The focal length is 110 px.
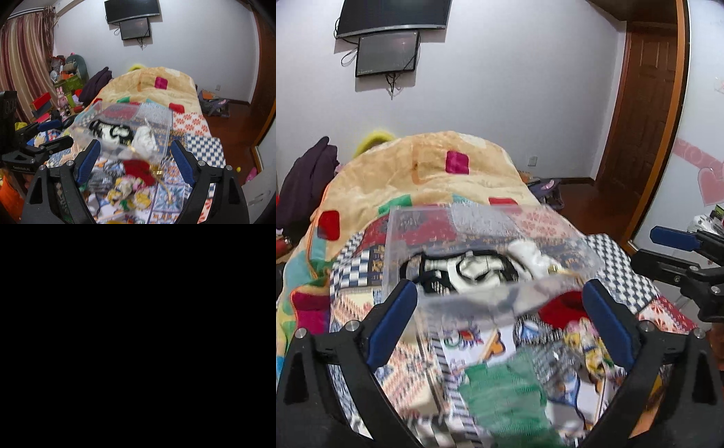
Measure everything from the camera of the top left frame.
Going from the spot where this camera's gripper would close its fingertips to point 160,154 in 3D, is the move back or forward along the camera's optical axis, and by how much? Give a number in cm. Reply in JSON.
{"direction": "forward", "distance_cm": 5.9}

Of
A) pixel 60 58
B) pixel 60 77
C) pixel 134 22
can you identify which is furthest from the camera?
pixel 60 58

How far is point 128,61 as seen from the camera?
4.736ft

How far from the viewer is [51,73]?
1442 millimetres

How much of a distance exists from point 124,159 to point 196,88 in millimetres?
844

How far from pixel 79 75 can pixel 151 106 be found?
1.582 meters

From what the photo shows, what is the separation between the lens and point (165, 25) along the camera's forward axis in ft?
3.231

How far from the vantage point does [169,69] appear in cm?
73.0

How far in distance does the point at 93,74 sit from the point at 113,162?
5.911ft

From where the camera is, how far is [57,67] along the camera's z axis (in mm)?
1483

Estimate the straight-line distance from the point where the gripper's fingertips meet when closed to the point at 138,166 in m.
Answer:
0.118

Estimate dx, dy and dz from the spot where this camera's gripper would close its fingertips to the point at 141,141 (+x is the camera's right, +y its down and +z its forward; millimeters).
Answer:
(15, 31, 133)

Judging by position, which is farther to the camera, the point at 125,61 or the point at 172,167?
the point at 125,61

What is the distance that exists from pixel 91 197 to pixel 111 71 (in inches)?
41.93

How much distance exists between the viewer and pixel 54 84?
55.35 inches

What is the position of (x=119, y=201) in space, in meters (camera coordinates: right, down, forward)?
(-0.029, 0.162, 0.147)

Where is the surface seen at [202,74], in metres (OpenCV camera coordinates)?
(0.983, -0.581, 1.252)

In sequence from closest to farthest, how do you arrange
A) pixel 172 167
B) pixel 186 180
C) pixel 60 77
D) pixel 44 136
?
pixel 186 180
pixel 172 167
pixel 44 136
pixel 60 77

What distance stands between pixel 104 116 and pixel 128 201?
315 millimetres

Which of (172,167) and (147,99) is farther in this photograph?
(147,99)

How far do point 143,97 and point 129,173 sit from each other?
420mm

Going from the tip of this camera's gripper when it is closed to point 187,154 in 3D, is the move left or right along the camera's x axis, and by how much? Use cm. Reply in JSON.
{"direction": "right", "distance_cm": 4.6}

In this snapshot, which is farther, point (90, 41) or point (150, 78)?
point (90, 41)

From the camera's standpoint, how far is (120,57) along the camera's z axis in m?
1.426

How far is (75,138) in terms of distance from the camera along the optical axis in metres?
0.272

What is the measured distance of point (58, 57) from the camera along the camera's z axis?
55.28 inches

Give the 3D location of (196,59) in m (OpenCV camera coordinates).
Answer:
(0.860, -0.763, 1.152)
